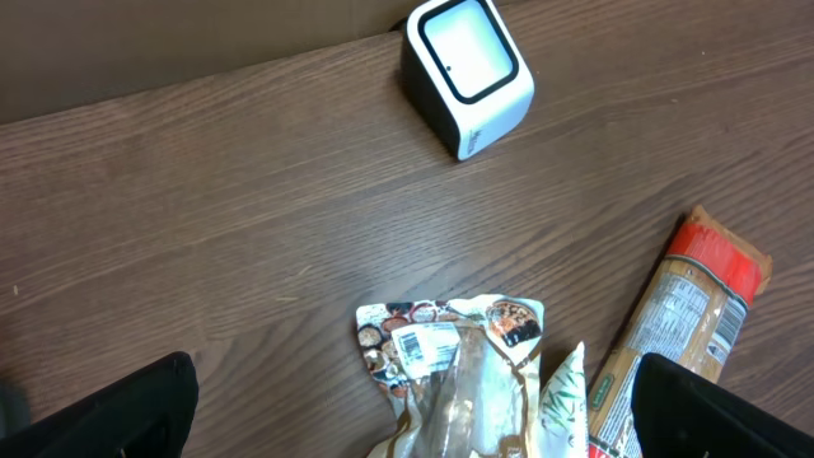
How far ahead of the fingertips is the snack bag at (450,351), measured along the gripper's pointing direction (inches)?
6.7 in.
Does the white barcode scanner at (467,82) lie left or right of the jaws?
Right, as far as I can tell.
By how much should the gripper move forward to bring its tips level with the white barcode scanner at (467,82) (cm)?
30.0 cm more.
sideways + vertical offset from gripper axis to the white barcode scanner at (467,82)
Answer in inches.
The gripper should go 2.0 in to the right and 1.2 in up.
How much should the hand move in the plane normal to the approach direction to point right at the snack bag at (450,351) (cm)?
In the gripper's own frame, pointing the fingers straight at the snack bag at (450,351) calls for a shift of 3.2 cm to the right and 14.8 cm down.
